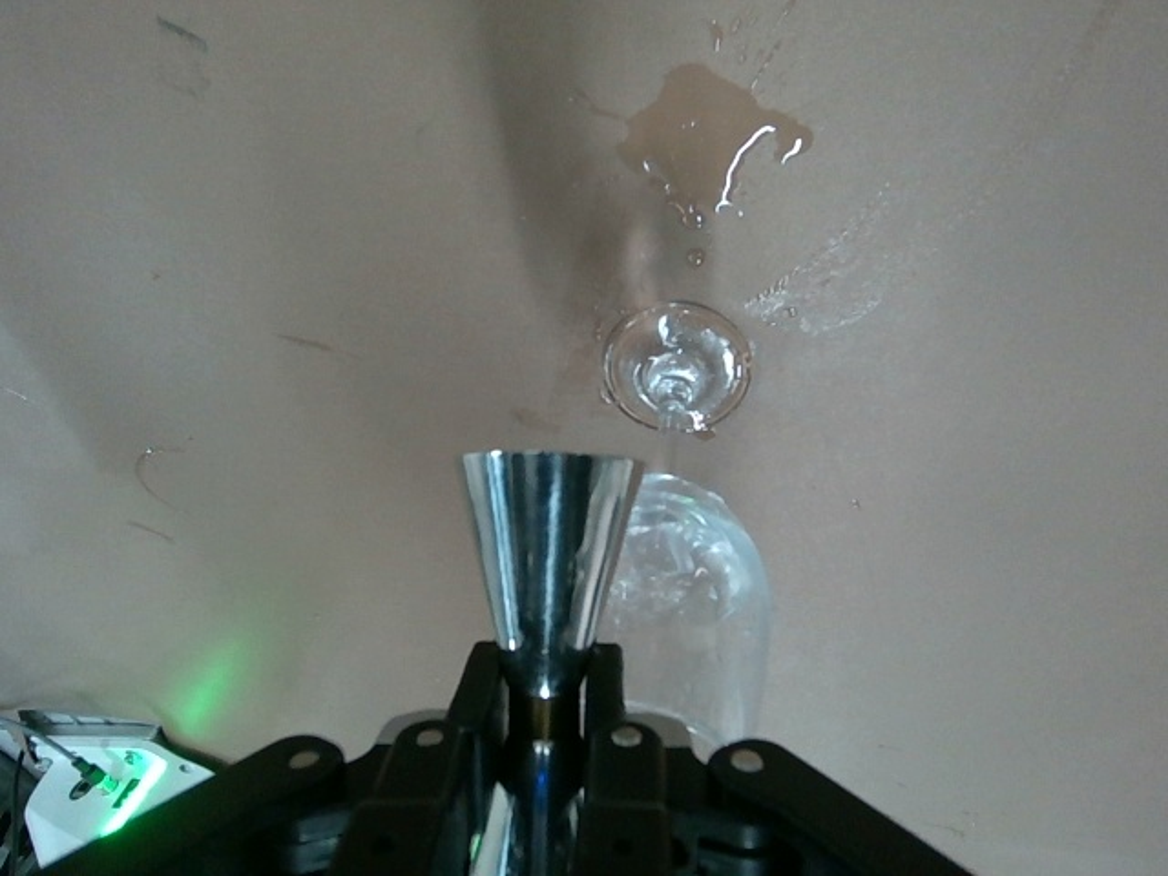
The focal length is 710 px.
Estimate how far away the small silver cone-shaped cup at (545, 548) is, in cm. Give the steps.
Real size ≈ 4.8 cm
Edge pixels: (535, 695), (553, 453)
Size in the image = √((553 − 535)² + (695 − 453)²) = 243 px
Depth = focal length × real size ÷ size in the image = 710 × 4.8 ÷ 243 = 14.0 cm
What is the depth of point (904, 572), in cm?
38.9
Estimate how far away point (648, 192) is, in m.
0.283
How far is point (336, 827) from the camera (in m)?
0.106
